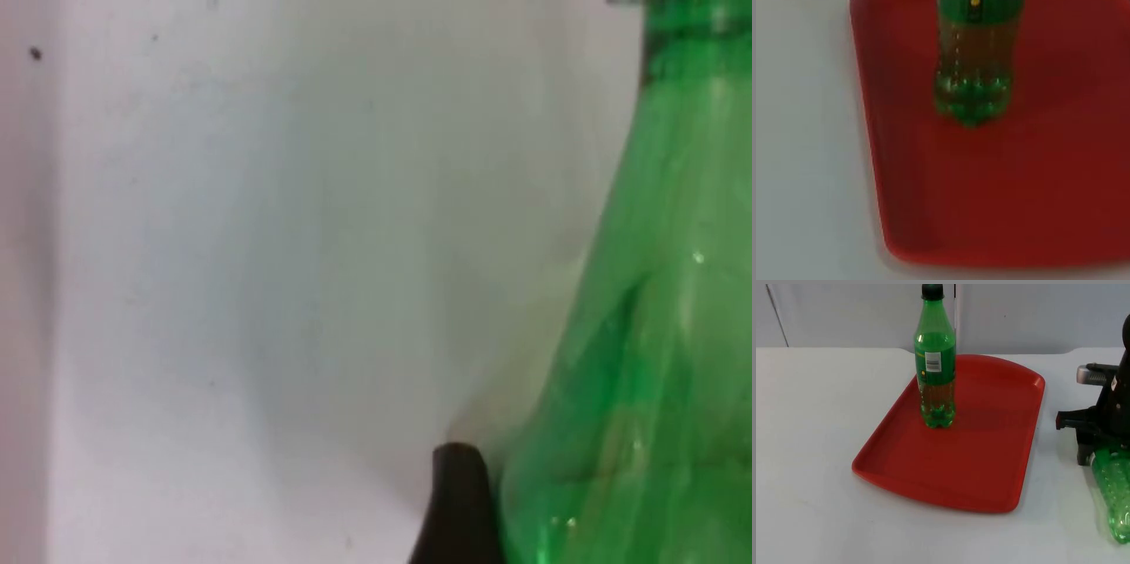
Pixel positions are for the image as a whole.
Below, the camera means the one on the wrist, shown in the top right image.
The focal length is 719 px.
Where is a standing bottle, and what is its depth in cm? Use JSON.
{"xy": [976, 60], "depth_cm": 53.7}
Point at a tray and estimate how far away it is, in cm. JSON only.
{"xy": [1048, 189], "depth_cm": 53.2}
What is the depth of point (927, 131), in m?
0.582
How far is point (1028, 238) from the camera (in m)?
0.504
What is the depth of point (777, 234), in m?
0.523
